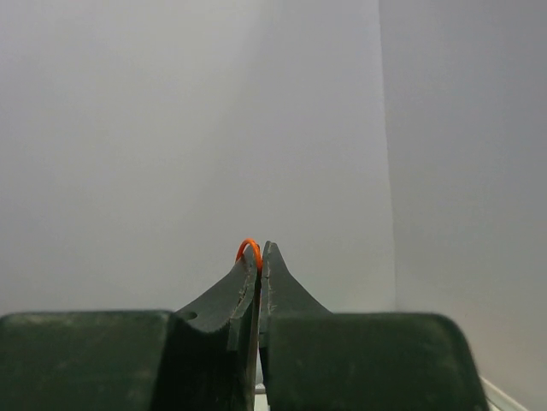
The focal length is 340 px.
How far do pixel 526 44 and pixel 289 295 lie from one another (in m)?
0.609

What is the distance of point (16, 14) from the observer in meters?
0.525

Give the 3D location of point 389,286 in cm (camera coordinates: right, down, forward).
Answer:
(31.7, 21.8, 93.4)

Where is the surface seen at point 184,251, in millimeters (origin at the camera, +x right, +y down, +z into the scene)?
(-186, 89, 689)

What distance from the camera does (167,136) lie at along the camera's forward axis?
0.628m

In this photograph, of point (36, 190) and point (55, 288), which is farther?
point (55, 288)

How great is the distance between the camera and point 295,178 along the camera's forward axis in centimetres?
75.0

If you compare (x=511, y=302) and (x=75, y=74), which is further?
(x=511, y=302)

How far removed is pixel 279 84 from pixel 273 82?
0.014 m

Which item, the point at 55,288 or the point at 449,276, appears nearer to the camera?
the point at 55,288

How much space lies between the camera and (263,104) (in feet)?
2.248

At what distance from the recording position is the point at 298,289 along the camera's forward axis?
0.093 m

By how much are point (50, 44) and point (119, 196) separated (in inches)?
10.59

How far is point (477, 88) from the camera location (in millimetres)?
583

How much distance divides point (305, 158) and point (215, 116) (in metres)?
0.217

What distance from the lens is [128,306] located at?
0.671 metres

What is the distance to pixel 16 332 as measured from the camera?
0.108 feet
